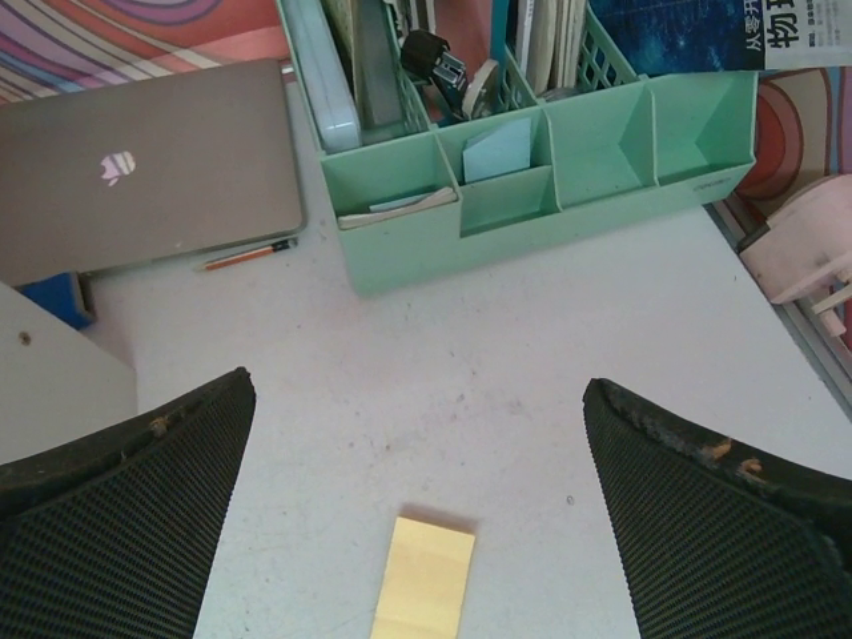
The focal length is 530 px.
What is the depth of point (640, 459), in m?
0.11
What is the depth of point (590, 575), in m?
0.33
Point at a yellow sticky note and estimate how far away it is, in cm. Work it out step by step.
Location: (421, 598)
Opposite edges: (385, 577), (463, 593)
Span in the image = √((463 − 385)² + (593 − 577)²) = 80 px
True span ≈ 4.9 cm
Depth = focal length × true span ÷ span in the image = 530 × 4.9 ÷ 80 = 32.5 cm
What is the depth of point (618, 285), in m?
0.41
